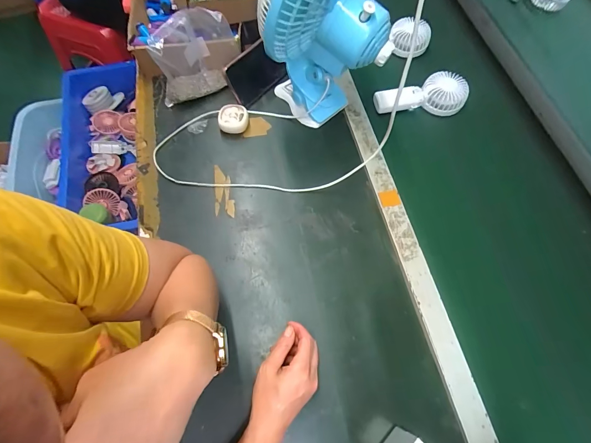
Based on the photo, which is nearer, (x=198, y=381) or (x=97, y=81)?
(x=198, y=381)

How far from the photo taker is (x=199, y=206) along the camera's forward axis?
0.529m

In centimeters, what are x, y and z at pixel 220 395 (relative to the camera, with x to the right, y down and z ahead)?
(-10.0, 23.2, 41.9)

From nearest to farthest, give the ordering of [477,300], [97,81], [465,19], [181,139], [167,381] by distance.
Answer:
[167,381]
[181,139]
[477,300]
[465,19]
[97,81]

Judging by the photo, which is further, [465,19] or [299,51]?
[465,19]

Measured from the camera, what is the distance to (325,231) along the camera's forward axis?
1.694 feet

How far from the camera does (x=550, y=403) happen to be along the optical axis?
1.920 ft

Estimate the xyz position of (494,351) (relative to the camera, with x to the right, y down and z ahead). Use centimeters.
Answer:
(42.2, 27.5, 66.4)

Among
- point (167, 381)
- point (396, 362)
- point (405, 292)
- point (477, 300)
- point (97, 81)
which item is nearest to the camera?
point (167, 381)

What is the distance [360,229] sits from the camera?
0.519 meters

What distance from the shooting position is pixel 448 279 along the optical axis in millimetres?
725

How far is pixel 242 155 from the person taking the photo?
57.0 cm

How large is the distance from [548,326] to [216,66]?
86.1 centimetres

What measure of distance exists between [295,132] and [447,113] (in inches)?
11.88

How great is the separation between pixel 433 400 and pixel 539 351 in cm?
38.3

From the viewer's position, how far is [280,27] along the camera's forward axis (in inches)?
16.25

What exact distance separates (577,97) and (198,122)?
93.0cm

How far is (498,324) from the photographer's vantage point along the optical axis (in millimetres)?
681

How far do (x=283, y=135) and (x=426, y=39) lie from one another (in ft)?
1.276

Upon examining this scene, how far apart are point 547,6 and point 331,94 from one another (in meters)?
0.671

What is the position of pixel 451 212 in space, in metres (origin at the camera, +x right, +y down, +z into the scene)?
(0.361, -0.021, 0.725)

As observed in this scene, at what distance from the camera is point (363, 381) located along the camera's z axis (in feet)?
1.391

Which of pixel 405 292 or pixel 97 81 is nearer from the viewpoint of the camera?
pixel 405 292
